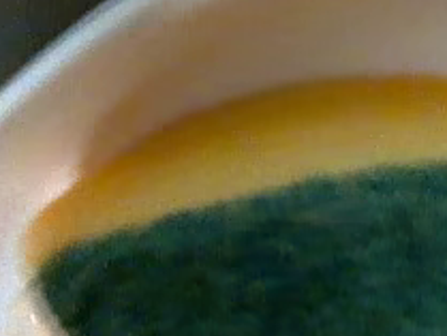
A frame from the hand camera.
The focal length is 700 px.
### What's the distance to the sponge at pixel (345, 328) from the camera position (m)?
~0.065 m

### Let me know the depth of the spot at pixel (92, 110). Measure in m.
~0.077 m

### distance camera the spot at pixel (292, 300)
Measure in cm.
~6.6 cm

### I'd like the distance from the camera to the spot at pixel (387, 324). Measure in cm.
~6.5 cm

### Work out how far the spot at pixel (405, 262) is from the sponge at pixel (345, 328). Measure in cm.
~0.9 cm

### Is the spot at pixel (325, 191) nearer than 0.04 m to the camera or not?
No

